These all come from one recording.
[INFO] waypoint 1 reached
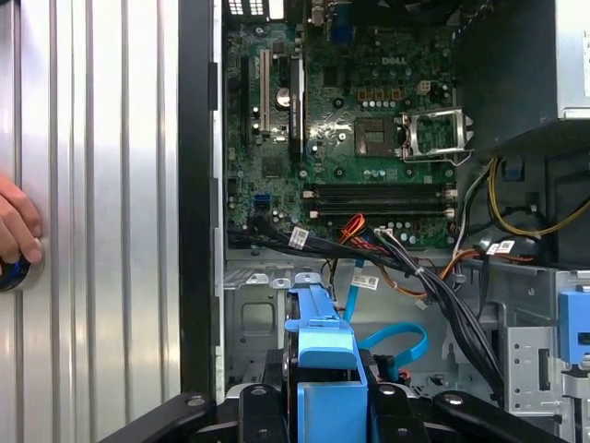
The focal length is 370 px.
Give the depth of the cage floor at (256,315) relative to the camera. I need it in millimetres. 400 mm.
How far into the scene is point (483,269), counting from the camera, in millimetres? 320 mm.
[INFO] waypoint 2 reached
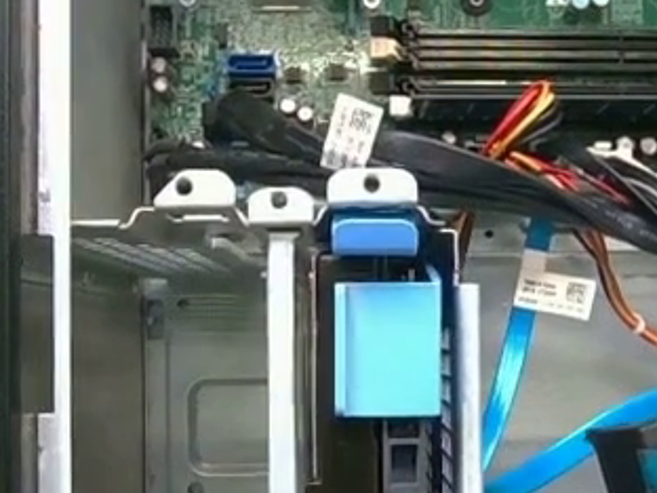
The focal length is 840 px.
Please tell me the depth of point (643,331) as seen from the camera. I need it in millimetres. 293 mm.
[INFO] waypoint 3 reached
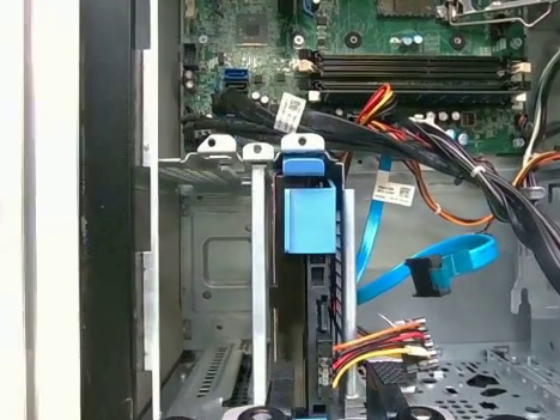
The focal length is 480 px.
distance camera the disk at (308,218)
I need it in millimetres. 192 mm.
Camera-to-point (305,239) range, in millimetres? 191 mm.
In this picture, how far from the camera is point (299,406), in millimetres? 194 mm.
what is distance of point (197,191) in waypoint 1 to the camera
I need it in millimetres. 231 mm.
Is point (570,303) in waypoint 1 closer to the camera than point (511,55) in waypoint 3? Yes.
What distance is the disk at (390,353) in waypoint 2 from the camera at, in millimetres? 162 mm.
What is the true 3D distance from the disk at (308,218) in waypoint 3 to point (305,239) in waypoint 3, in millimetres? 9 mm.
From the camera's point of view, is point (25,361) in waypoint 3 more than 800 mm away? No.
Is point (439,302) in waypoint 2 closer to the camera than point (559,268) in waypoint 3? Yes.
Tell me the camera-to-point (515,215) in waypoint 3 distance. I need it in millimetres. 260 mm.
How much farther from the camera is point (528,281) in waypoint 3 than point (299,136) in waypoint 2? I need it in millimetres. 47 mm.
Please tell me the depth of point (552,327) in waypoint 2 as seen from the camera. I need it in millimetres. 317 mm.
